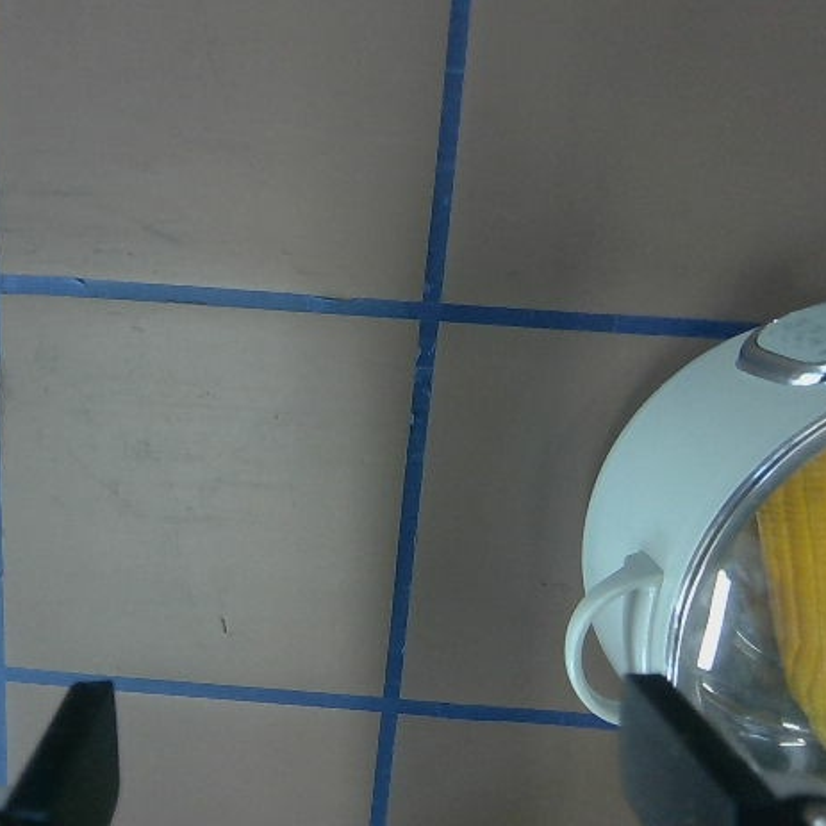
Which way, and how far, should the hand shift sideways to be centered on the corn?
(A) 21.6 cm right (B) 21.6 cm left
A
How far is the corn beyond where the jaws currently end, along the gripper axis?
(A) 20.5 cm (B) 11.7 cm
A
